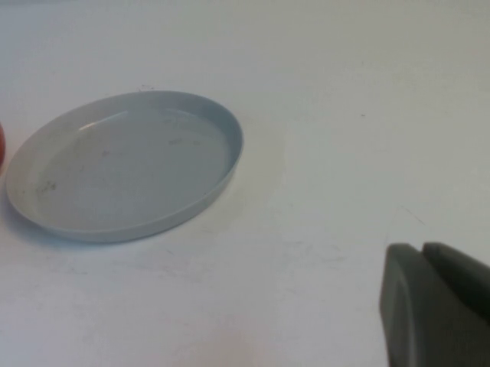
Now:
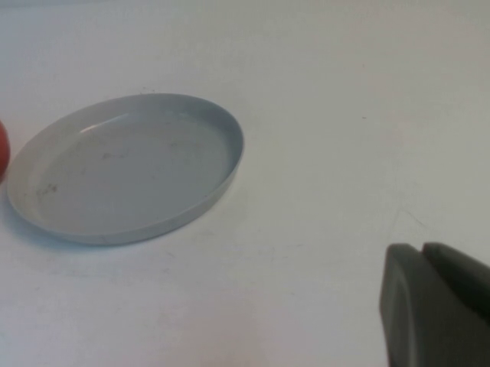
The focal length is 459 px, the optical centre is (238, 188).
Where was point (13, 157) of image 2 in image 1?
[11, 154]
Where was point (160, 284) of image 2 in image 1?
[160, 281]
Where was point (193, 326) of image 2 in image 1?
[193, 324]
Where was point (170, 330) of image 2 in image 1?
[170, 327]
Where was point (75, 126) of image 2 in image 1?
[73, 124]
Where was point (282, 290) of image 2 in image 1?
[281, 287]
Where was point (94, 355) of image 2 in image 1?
[94, 352]
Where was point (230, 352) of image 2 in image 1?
[230, 349]
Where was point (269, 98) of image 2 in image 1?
[268, 95]
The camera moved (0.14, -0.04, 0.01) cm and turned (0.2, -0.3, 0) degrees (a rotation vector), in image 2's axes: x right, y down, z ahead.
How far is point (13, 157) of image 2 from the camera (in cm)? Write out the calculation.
Match in image 1: (11, 154)
Lens distortion: small
With the camera's turn undone = (11, 154) rotated by (-0.2, 0.3, 0) degrees = (14, 156)
Parallax in x = 14 − 13 = 1 px, too small to triangulate
Depth ≈ 38.8 cm
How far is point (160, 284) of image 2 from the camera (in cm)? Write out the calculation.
Match in image 1: (160, 281)
Lens distortion: small
With the camera's turn undone = (160, 281) rotated by (-0.2, 0.3, 0) degrees = (162, 283)
Parallax in x = 162 − 160 = 2 px, too small to triangulate
Depth ≈ 27.6 cm
